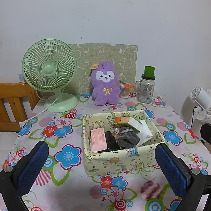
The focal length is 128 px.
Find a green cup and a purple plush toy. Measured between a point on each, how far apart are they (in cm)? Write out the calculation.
Green cup: at (149, 71), depth ≈ 57.4 cm
Purple plush toy: at (105, 86), depth ≈ 60.1 cm
Difference across the image ≈ 22.6 cm
Depth difference = 60.1 - 57.4 = 2.7 cm
Straight-line distance = √(difference across the image² + depth difference²) = √(22.6² + 2.7²) = 22.8 cm
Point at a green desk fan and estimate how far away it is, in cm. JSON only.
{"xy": [50, 72], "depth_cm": 43.1}
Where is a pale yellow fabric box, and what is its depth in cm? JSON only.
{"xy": [116, 163], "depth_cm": 26.9}
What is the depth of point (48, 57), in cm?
41.1
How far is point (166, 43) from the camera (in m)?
0.627
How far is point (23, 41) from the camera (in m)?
0.544
